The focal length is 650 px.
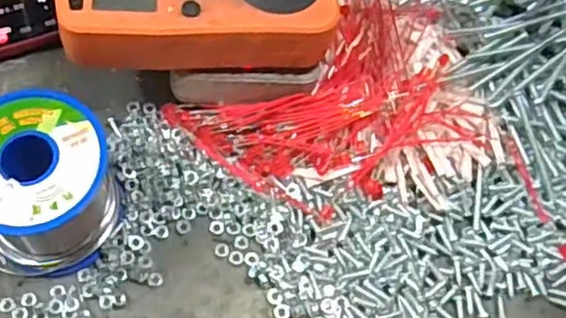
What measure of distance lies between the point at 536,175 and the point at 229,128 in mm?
155

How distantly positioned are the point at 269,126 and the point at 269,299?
86 millimetres

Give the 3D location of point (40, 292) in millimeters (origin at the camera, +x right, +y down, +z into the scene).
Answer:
(-115, 63, 301)

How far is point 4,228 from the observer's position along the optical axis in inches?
9.93

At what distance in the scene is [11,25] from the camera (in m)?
0.346

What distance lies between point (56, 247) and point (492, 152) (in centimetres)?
21.9

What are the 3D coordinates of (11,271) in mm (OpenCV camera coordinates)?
(-131, 55, 305)

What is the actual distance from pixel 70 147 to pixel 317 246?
4.94 inches

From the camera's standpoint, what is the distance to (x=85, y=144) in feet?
0.892

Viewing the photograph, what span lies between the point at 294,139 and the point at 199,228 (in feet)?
0.214

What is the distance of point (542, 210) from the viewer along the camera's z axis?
13.37 inches

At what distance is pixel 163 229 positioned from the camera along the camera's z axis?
0.319m

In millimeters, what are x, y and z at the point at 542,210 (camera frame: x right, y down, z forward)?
(127, 25, 340)

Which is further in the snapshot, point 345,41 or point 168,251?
point 345,41

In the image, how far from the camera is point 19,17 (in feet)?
1.133

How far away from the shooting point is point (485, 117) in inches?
13.52

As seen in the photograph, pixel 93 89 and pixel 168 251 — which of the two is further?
pixel 93 89

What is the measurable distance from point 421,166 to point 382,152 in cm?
2.2

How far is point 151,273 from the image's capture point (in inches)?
12.23

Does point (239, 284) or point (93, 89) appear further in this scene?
point (93, 89)

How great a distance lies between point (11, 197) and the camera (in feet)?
0.844
